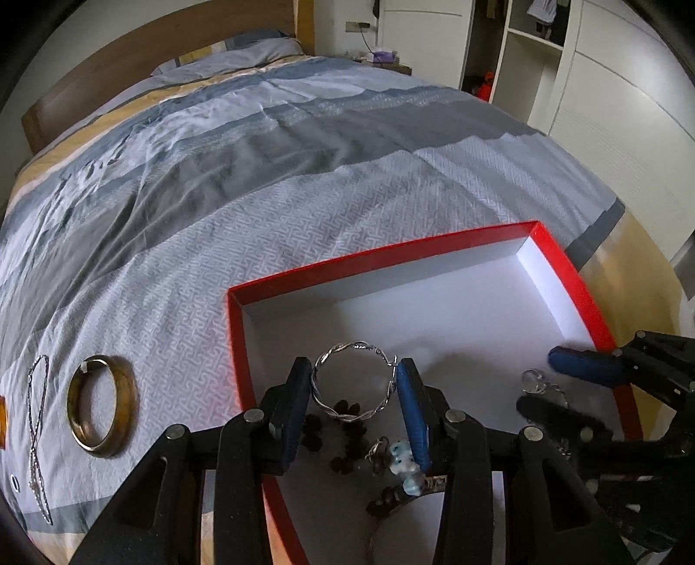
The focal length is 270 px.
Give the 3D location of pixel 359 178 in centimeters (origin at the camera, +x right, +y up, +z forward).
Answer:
(0.5, 10.3, 21.9)

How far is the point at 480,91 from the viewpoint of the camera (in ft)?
3.32

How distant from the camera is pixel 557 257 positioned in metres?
0.14

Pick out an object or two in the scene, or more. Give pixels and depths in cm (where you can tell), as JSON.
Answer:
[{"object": "thin silver chain", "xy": [37, 434]}, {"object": "twisted silver bangle", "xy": [347, 347]}, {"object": "red box", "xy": [561, 259], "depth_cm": 14.1}, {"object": "brown-gold bangle", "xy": [101, 406]}, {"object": "pale blue charm", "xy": [401, 456], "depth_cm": 10.9}]

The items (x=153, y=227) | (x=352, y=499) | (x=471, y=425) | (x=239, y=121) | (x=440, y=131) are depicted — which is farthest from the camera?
(x=239, y=121)

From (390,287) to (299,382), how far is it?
0.278 feet

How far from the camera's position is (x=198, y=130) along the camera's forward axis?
33.5 centimetres

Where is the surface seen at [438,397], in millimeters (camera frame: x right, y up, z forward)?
(32, -37, 91)

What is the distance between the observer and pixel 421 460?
0.07 meters

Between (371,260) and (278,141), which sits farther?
(278,141)

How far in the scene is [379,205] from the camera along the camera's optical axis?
0.20 meters

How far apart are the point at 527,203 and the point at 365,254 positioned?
0.658 feet

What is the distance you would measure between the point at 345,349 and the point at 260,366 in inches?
1.84

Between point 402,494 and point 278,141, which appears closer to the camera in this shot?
point 402,494

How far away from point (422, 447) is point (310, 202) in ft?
0.60

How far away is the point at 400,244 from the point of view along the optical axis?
5.26 inches

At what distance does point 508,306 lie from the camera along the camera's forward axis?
15.9 centimetres

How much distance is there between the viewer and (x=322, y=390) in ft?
0.43
